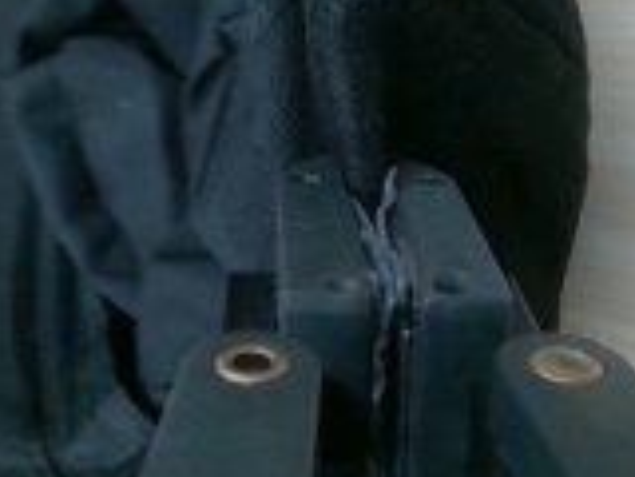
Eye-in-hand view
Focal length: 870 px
How far away from the viewer does the surface at (454, 220) sit? (Unit: inches) No need to be exact.
About 4 inches.
How far does the camera sit from the surface at (609, 188)? (Unit: inches) No need to be exact.
About 7 inches.
am i right that the surface at (633, 180) is further from camera than the surface at (291, 427)
Yes.
how far between the surface at (609, 188) and the surface at (454, 220)
(Unit: inches) No need to be exact.
About 4 inches.
If I drew a straight line from the surface at (613, 387) to the surface at (291, 427), how long would it be? (Unit: inches) No need to be exact.
About 1 inch.
Estimate the true distance between the surface at (458, 407) and the surface at (633, 180). (Unit: inches) No need to be exact.
About 5 inches.
From this vantage point, how far off is the surface at (613, 387)? (Unit: inches) No need to be exact.
About 3 inches.
Find the depth of the surface at (458, 407). (Unit: inches) No need to be exact.
About 3 inches.
